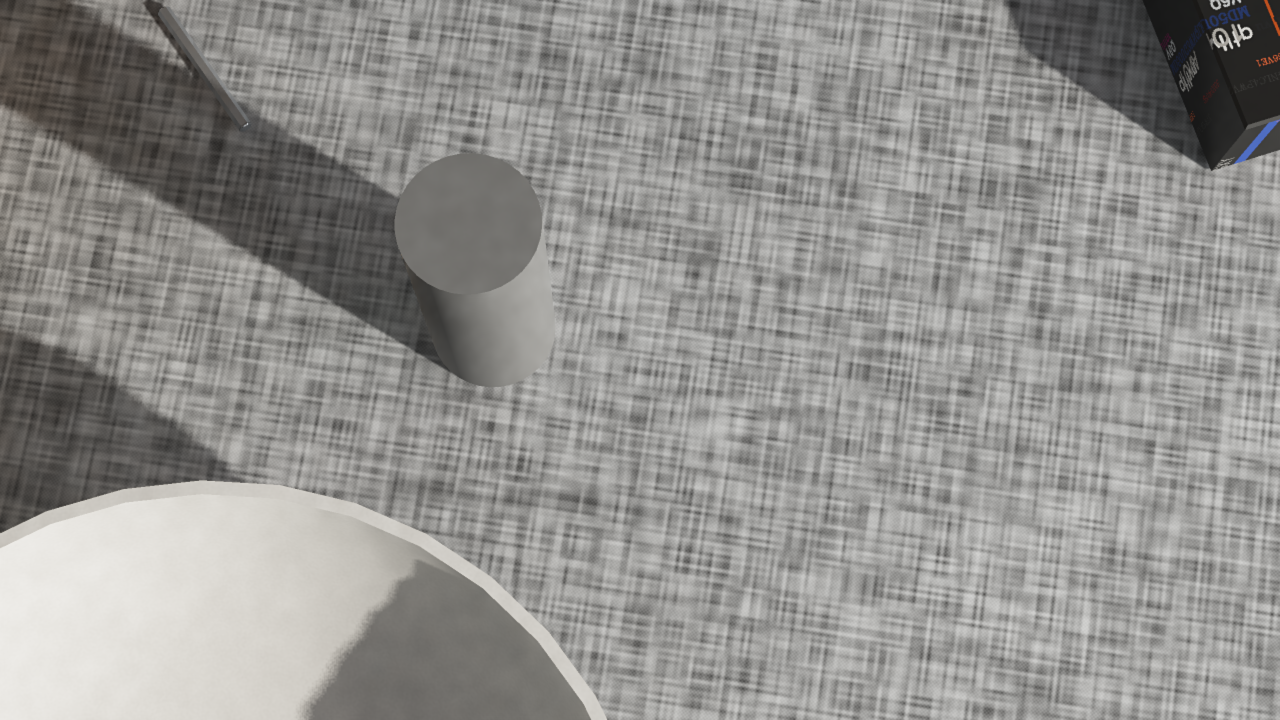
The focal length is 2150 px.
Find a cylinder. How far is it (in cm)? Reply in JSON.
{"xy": [478, 267], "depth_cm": 44.4}
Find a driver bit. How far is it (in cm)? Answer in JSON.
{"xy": [204, 68], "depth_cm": 54.2}
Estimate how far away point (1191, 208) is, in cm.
53.8
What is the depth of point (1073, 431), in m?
0.524
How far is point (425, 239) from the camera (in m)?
0.445
